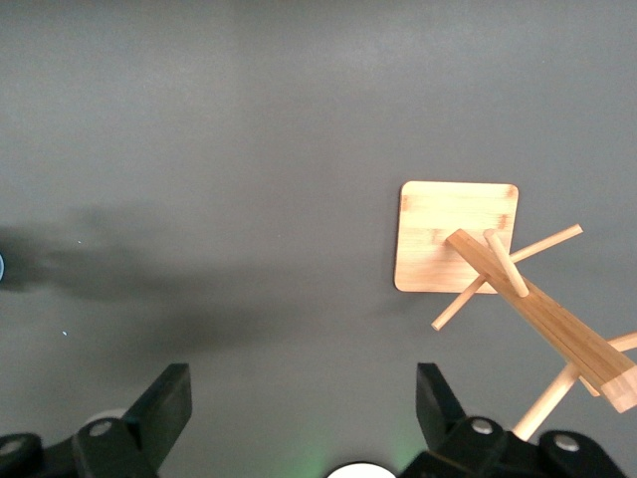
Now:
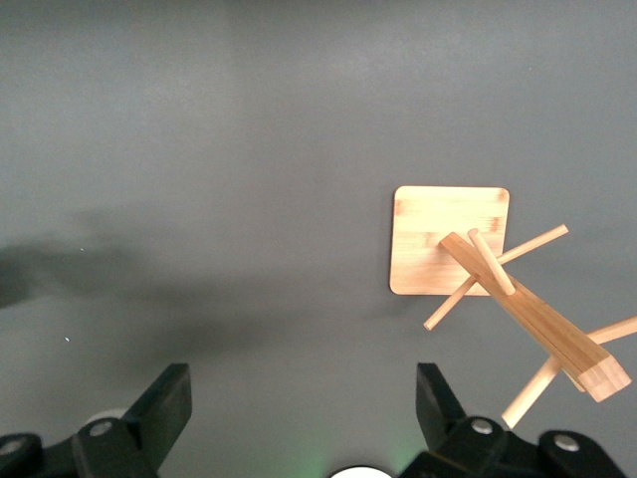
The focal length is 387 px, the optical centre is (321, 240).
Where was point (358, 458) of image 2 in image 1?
[360, 454]
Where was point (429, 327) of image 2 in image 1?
[437, 326]
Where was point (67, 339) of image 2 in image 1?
[65, 333]
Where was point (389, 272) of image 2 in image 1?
[394, 269]
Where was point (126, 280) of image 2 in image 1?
[126, 274]
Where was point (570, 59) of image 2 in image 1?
[585, 52]
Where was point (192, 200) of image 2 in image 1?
[193, 193]
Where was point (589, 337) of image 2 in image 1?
[611, 344]
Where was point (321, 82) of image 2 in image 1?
[328, 72]
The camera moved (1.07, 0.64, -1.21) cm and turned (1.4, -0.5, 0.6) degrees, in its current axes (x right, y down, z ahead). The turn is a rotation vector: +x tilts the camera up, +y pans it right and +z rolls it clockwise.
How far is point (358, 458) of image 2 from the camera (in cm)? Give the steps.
Match in image 1: (360, 454)
Lens distortion: small
Corrected for the turn = (360, 454) rotated by (-1.4, 0.5, -0.6) degrees = (366, 466)
Disparity in x = 366 - 358 = 8 px, too small to triangulate
Depth by eye ≈ 65.6 cm
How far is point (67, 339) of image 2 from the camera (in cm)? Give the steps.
Match in image 1: (65, 333)
Lens distortion: small
Corrected for the turn = (65, 333) rotated by (-1.4, 0.5, -0.6) degrees = (69, 345)
Disparity in y = 345 - 339 = 6 px, too small to triangulate
Depth by eye ≈ 61.5 cm
